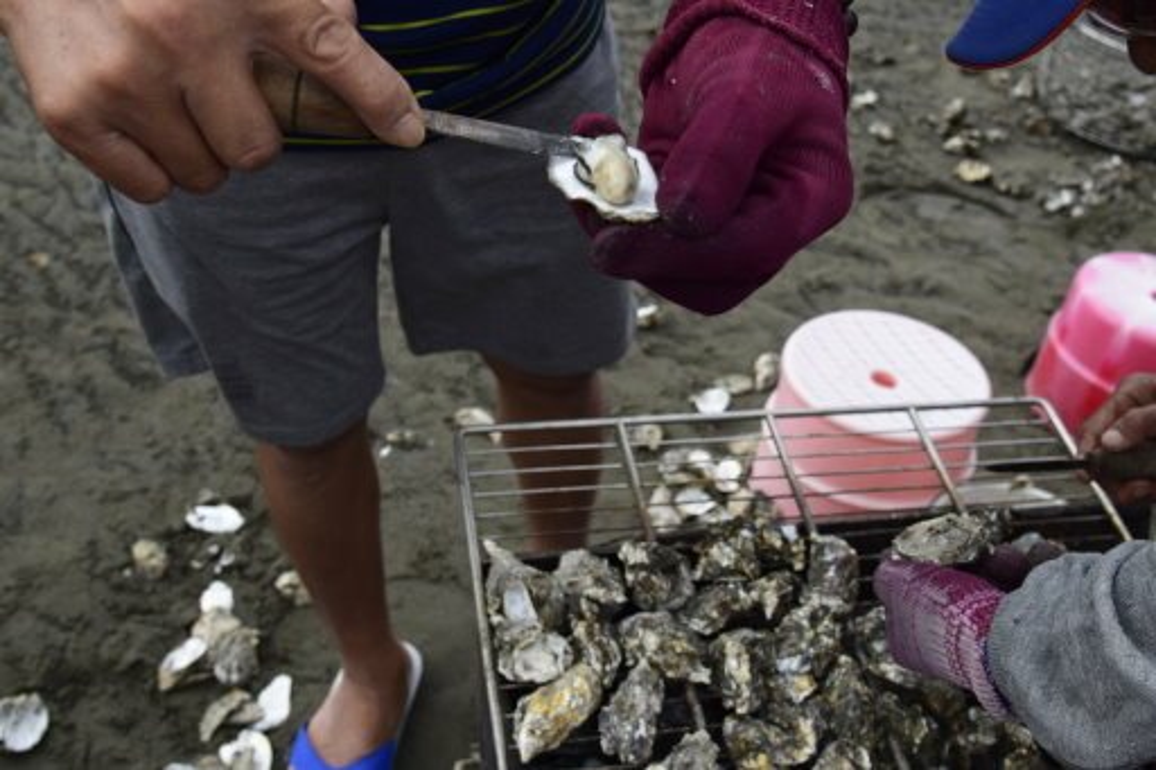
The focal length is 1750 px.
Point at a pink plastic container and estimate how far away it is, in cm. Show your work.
Position in the image: (870, 439)
Edges: (755, 488), (967, 351)
Size in pixels = sqrt((967 - 755)^2 + (488 - 351)^2) = 252 px
Real size: about 27.5 cm
Distance from the camera = focal length * real size / size in pixels = 1750 * 27.5 / 252 = 191.0 cm
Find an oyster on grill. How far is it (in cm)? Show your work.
Position in the image: (951, 538)
Edges: (895, 549), (1005, 527)
Size in pixels = sqrt((1005 - 895)^2 + (549 - 527)^2) = 112 px
Real size: about 9.0 cm
Distance from the camera = focal length * real size / size in pixels = 1750 * 9.0 / 112 = 140.6 cm
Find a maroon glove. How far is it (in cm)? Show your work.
Position in the image: (940, 624)
Edges: (890, 558), (1010, 714)
Size in pixels = sqrt((1010 - 890)^2 + (714 - 558)^2) = 197 px
Real size: about 14.8 cm
Distance from the camera = focal length * real size / size in pixels = 1750 * 14.8 / 197 = 131.5 cm
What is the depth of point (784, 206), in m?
1.237
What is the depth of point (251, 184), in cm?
140.0
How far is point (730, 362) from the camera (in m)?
2.343
